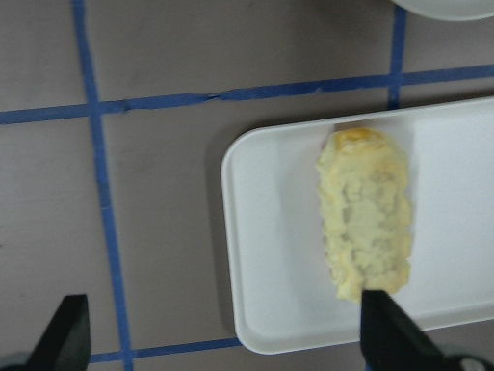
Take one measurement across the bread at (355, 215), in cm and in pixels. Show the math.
Physical span ≈ 6.7 cm
Edge pixels: (323, 218), (410, 210)
Span in pixels = sqrt((410 - 323)^2 + (218 - 210)^2) = 87 px
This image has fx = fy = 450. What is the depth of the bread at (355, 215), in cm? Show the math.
Distance = focal length * physical span / span in pixels = 450 * 6.7 / 87 = 34.7 cm
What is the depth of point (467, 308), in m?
0.429
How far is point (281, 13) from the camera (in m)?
0.330
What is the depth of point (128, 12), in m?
0.321
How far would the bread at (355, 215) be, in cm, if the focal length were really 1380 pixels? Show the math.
Distance = focal length * physical span / span in pixels = 1380 * 6.7 / 87 = 106.3 cm
